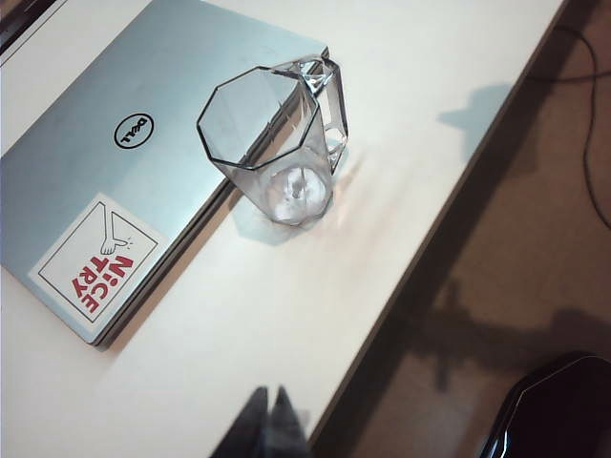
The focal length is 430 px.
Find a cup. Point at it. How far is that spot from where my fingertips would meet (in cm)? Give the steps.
Where the fingertips would meet: pixel (271, 403), depth ≈ 9.5 cm
Cup: pixel (287, 169), depth ≈ 27.5 cm
Forward = object depth − fingertip depth = 27.5 − 9.5 = 18.0 cm
Right of the fingertips ≈ -0.7 cm
Down from the fingertips ≈ -7.7 cm
Distance = √(forward² + right² + down²) = √(18.0² + (-0.7)² + (-7.7)²) = 19.6 cm
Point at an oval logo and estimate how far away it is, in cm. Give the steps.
Pixel: (135, 129)
Edge pixels: (118, 146), (149, 116)
Size in the image = √((149 − 118)² + (146 − 116)²) = 43 px
Actual size ≈ 4.0 cm
Depth = focal length × actual size / size in the image = 430 × 4.0 / 43 = 40.0 cm
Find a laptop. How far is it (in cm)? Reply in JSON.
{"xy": [111, 183], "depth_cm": 38.2}
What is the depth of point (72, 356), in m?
0.34
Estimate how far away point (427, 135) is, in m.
0.36
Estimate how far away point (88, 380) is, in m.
0.33
